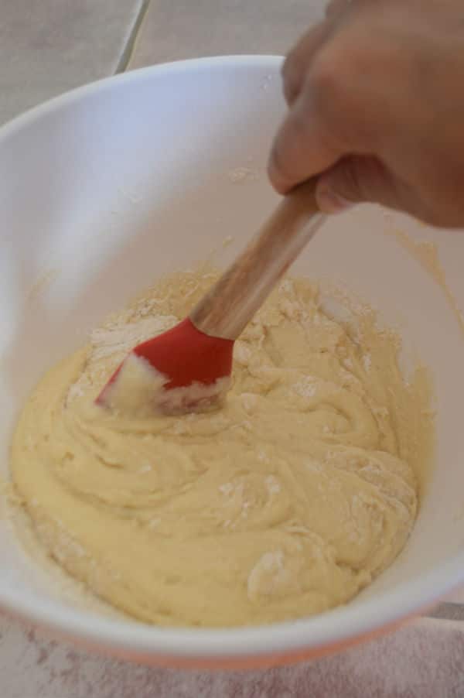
the spatula head at pixel column 171, row 374 depth value: 48.9 cm
3D distance between the spatula head at pixel column 171, row 374 and the wooden spatula handle at pixel column 260, row 265: 8.0 cm
the wooden spatula handle at pixel column 260, row 265 real width: 1.9 cm
